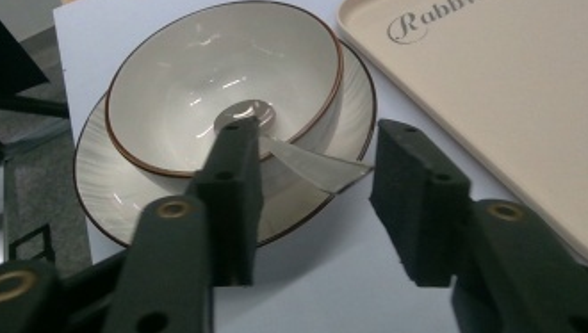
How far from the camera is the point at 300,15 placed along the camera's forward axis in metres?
0.20

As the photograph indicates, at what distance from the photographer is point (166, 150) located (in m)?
0.21

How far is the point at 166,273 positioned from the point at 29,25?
199.6 cm

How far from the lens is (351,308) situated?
0.592 ft

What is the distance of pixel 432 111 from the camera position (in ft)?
0.76

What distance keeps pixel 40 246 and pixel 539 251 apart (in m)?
1.26

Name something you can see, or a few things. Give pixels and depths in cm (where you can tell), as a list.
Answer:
- clear spoon [307,162]
- bowl [182,81]: 22.2 cm
- plate [109,191]: 22.0 cm

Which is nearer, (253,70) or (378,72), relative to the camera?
(253,70)

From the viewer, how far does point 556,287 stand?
0.187 ft

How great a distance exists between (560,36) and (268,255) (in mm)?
240

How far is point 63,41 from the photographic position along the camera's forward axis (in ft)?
1.22

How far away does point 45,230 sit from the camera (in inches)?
42.99

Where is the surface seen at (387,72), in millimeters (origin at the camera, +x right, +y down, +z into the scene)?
(62, -62, 255)

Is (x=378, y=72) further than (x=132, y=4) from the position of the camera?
No

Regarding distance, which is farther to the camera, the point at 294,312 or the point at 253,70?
the point at 253,70

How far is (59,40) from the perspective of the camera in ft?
1.23

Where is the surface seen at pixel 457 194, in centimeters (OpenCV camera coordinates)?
(3.3, 0.6, 7.9)

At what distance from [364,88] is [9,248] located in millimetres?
1220
